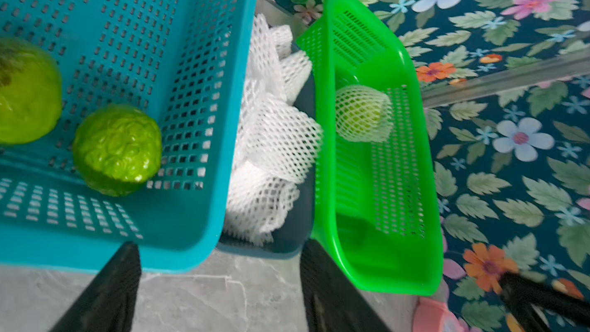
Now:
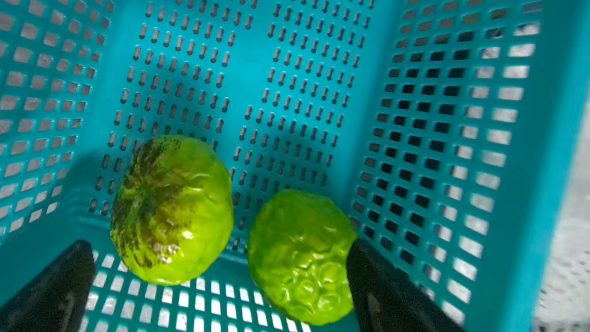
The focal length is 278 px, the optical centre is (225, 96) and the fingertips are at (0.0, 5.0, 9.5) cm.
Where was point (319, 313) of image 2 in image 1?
[125, 164]
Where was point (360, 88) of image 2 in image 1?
[167, 59]
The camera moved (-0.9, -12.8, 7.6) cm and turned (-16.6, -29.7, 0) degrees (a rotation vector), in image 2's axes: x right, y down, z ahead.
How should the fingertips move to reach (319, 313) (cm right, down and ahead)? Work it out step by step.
Same point in image 1: (125, 164)
Lens distortion: small
Without the rotation = (125, 164) rotated by (16.6, 29.7, 0) degrees = (275, 79)
Shift in y = 79 - 313 = -234 px
Pixels from centre = 79 - 96 = -17 px
Depth = (focal length * move down - pixels from centre * move ahead) / shift = (278 * (-12.8) - (-17) * 7.6) / (-234) = (-3558.4 - (-129.2)) / (-234) = -3429.2 / (-234) = 14.7 cm
Right of the camera ~ 5.0 cm
Down from the camera ~ 10.8 cm
From the fingertips = (right, down, depth) - fingertips = (5.0, 10.8, 14.7) - (0.0, 5.0, 9.5) = (5.0, 5.8, 5.2) cm
Is that point where the fingertips would close? no
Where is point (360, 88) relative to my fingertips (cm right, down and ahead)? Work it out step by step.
Same point in image 1: (167, 59)
Lens distortion: small
Without the rotation = (167, 59) rotated by (16.6, 29.7, 0) degrees = (317, -33)
Shift in y = -33 - 88 = -121 px
Pixels from centre = -33 - 96 = -129 px
Depth = (focal length * move down - pixels from centre * move ahead) / shift = (278 * (-12.8) - (-129) * 7.6) / (-121) = (-3558.4 - (-980.4)) / (-121) = -2578 / (-121) = 21.3 cm
Right of the camera = (x - centre x) * depth / focal length = (360 - 225) * 21.3 / 278 = 10.3 cm
Down from the camera = (y - centre y) * depth / focal length = (88 - 96) * 21.3 / 278 = -0.6 cm
From the fingertips = (right, down, depth) - fingertips = (10.3, -0.6, 21.3) - (0.0, 5.0, 9.5) = (10.3, -5.6, 11.8) cm
Is that point where the fingertips would close? no
